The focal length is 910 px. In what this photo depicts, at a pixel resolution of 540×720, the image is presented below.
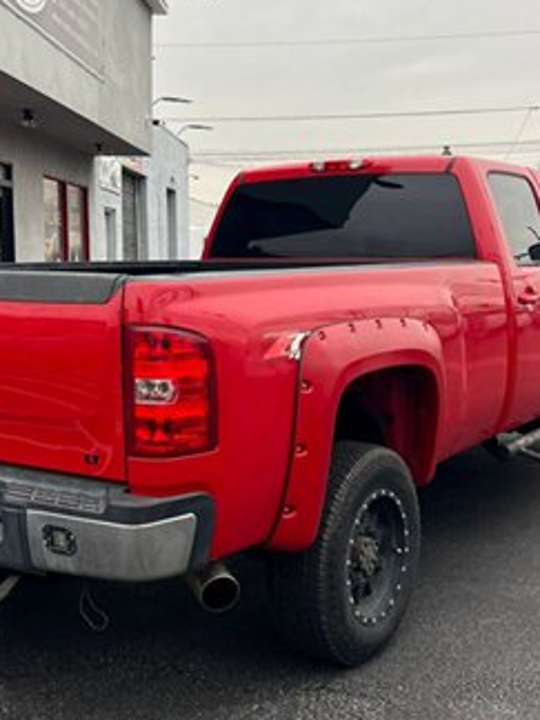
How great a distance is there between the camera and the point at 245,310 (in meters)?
2.85

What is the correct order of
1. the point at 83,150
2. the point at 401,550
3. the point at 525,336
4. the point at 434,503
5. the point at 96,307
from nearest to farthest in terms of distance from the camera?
the point at 96,307 < the point at 401,550 < the point at 525,336 < the point at 434,503 < the point at 83,150

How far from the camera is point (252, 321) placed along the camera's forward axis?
285cm

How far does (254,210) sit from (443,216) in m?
1.24

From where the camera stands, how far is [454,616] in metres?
4.18

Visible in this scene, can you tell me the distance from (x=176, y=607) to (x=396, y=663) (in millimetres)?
1063

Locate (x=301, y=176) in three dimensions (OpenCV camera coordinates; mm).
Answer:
(182, -1081, 5364)

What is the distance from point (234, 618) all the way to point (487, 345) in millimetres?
1724

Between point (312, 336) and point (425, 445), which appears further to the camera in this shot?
point (425, 445)

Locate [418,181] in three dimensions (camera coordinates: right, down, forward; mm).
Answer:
(802, -967, 4952)

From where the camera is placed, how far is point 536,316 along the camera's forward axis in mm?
4928

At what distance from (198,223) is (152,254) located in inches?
873

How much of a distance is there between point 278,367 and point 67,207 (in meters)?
13.3

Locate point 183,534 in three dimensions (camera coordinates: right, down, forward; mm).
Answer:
(-256, 513, 2697)

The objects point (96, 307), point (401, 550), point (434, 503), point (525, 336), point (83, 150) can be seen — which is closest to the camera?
point (96, 307)

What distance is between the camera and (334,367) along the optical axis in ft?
10.4

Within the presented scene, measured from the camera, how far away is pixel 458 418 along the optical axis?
416 centimetres

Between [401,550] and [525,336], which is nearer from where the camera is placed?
[401,550]

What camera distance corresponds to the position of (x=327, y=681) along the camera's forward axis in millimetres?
3506

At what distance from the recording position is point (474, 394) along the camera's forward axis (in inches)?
168

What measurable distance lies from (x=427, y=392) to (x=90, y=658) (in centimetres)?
177

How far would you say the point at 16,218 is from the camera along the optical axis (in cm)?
1269

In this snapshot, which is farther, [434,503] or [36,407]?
[434,503]
